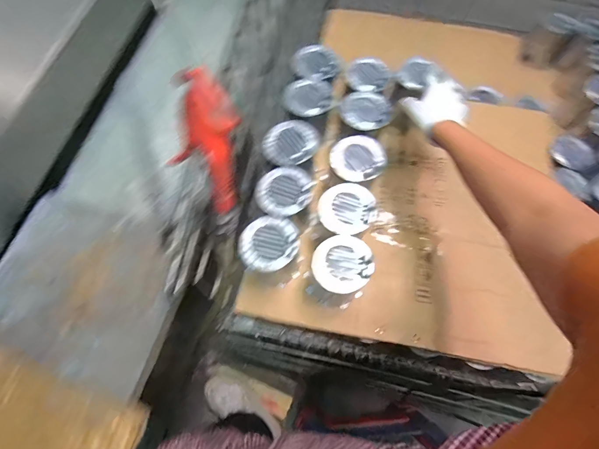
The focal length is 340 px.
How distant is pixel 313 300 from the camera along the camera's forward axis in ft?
1.984

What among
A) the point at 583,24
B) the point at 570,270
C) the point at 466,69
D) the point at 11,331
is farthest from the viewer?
the point at 466,69

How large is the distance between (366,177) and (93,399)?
468 millimetres

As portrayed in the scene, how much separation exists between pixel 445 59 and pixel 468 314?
84.4cm

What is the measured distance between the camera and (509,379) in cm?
60.6

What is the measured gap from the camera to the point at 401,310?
60.1 cm

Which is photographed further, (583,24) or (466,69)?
(466,69)

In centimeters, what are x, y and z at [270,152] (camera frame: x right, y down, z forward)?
(-5.1, -12.5, 58.9)

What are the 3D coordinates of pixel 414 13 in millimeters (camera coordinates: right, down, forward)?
(412, -758, 1218)

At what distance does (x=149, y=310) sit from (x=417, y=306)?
0.452 metres

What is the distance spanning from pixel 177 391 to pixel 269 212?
0.645 m

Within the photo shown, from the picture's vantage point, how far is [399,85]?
665 millimetres

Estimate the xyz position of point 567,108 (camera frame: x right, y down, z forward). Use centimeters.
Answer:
(74.4, -32.1, 94.0)

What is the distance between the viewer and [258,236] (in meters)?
0.533

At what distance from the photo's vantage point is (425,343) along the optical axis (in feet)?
1.898

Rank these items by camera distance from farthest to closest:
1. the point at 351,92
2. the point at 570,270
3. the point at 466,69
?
the point at 466,69 → the point at 351,92 → the point at 570,270

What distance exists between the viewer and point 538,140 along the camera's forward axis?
0.757 meters

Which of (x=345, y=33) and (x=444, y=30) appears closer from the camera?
(x=444, y=30)

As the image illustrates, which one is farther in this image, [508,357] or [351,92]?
[351,92]

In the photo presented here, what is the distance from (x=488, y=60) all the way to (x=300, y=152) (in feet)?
2.603

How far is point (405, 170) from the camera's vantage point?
70.1 cm

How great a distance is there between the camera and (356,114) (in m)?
0.618

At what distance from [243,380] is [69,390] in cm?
69.0
